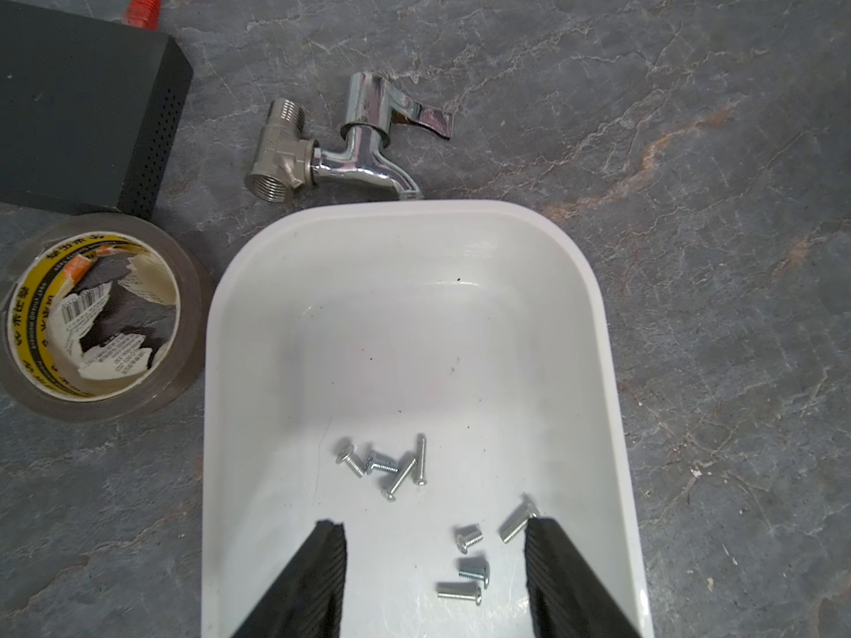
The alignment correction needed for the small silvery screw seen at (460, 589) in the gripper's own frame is 1.6 cm right and 11.5 cm down.
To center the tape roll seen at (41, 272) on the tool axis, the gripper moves 19.7 cm left and 2.2 cm up.
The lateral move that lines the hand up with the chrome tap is 7.5 cm left.
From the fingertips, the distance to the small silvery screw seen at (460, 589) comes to 13.0 cm.
